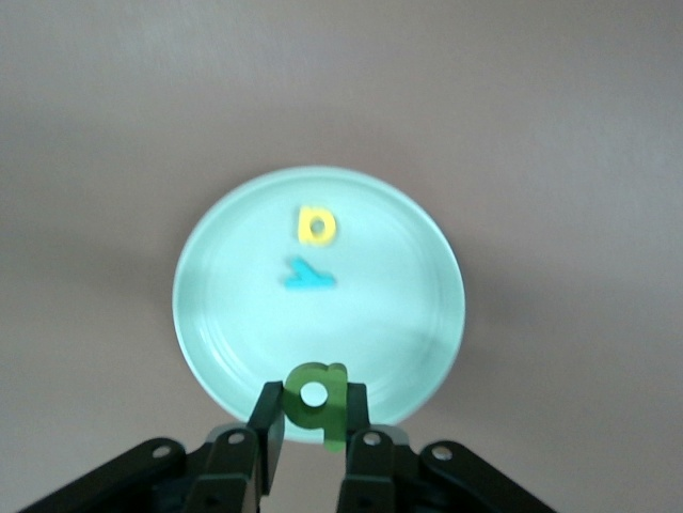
How much farther pixel <250, 302> is than pixel <278, 175> from the camera: 4.0cm.
Pixel <602, 276> lies at roughly 30.4cm from the camera.
The depth of pixel <509, 282> is 30.5cm.
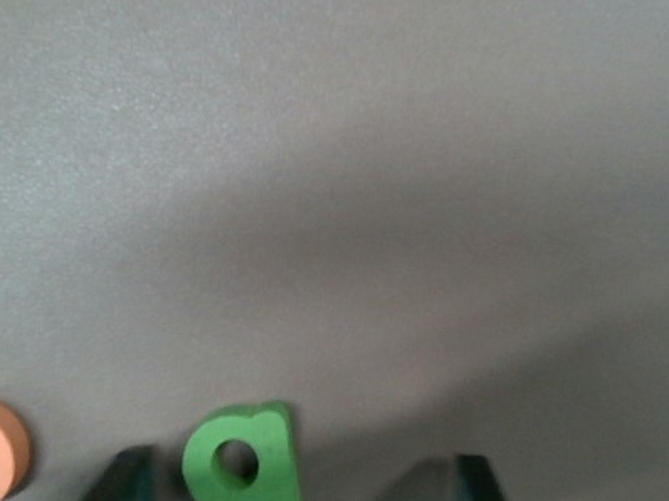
Pixel <165, 311> lies at roughly 15.1cm from the camera.
The depth of pixel <656, 22> is 15.1cm.
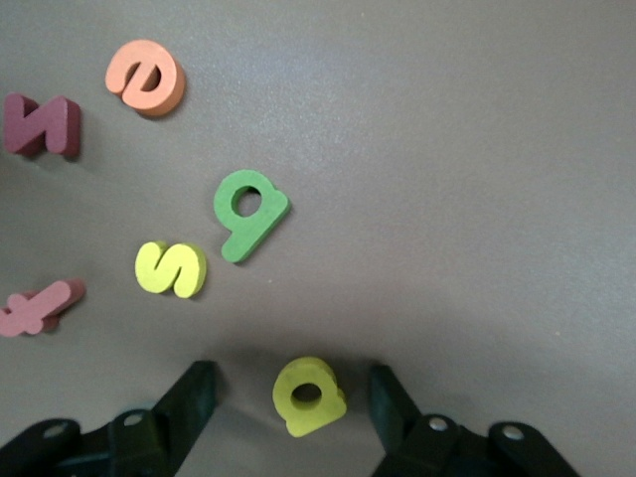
Pixel <169, 267> lies at roughly 14.3cm from the camera.
The depth of pixel <388, 188> is 14.8cm.
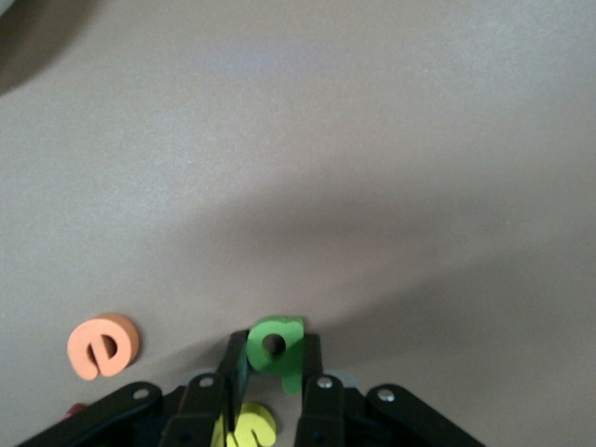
Pixel <13, 310> lies at roughly 15.2cm from the camera.
The depth of pixel <64, 261> is 15.2cm.
